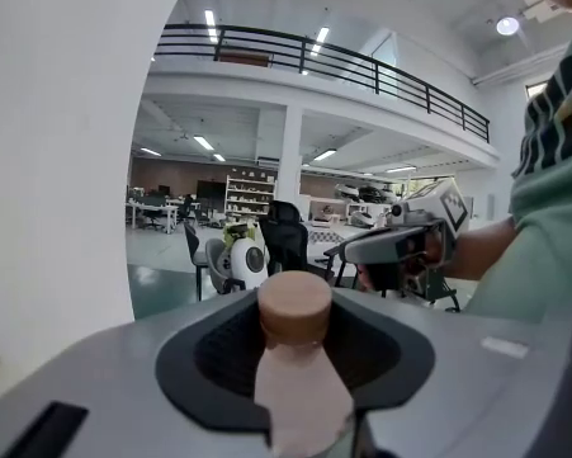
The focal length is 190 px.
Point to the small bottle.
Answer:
(292, 376)

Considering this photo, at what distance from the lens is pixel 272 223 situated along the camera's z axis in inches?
59.18

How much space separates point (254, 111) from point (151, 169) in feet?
13.272

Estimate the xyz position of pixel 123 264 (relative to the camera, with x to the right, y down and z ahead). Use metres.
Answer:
(-0.592, 0.152, 0.591)

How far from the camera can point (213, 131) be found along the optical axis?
149.34 inches

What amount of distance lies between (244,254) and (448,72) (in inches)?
236.03

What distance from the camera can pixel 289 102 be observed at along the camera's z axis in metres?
2.182

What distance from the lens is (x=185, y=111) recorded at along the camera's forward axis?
9.304ft

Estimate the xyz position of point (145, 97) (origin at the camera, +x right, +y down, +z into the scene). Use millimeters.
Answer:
(-2033, -1787, 1947)

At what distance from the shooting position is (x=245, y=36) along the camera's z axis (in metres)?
2.146

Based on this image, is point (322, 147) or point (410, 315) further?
point (322, 147)

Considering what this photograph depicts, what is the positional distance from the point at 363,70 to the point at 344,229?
283.6 centimetres

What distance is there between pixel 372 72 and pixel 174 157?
549.7cm

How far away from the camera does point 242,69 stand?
1.916 m

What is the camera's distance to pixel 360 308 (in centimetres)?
8.6

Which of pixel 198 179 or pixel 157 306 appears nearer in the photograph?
pixel 157 306

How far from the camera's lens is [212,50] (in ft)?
6.774

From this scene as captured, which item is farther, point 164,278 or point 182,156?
point 182,156
